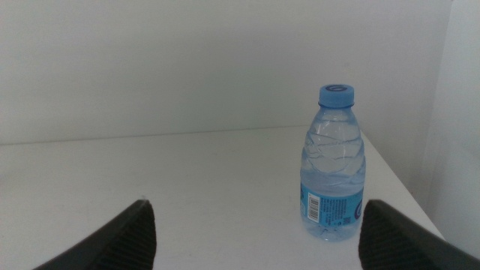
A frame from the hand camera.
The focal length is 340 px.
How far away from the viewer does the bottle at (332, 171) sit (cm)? 33.7
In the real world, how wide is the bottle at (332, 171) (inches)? 2.5
